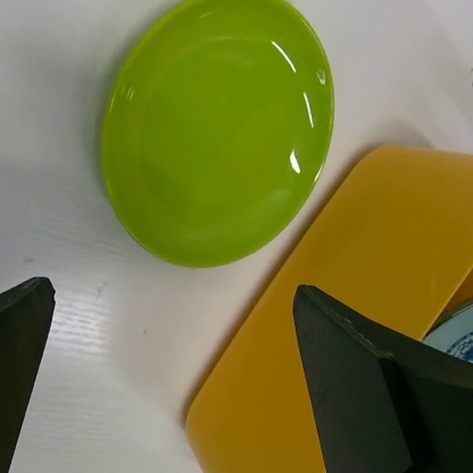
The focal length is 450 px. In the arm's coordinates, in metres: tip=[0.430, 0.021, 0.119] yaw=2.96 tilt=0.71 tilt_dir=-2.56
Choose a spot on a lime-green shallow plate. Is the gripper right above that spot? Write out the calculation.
Lime-green shallow plate: pixel (217, 123)
Where the gripper would land: (74, 205)
Error right in the picture ≈ 0.082 m
Error up in the picture ≈ 0.035 m
Picture right, in the arm's axes = (cos(yaw), sin(yaw)) = (cos(2.96), sin(2.96)) = (-0.984, 0.181)
Picture up, in the arm's axes = (-sin(yaw), cos(yaw)) = (-0.181, -0.984)
Move = error right × picture right + error up × picture up = 0.082 × (-0.984, 0.181) + 0.035 × (-0.181, -0.984) = (-0.087, -0.020) m
Target = tip + move = (0.430, 0.021) + (-0.087, -0.020) = (0.343, 0.001) m
Distance to move = √((-0.087)² + (-0.020)²) = 0.089 m
Lined up (within 0.02 m)? 0.089 ≥ 0.02, so no
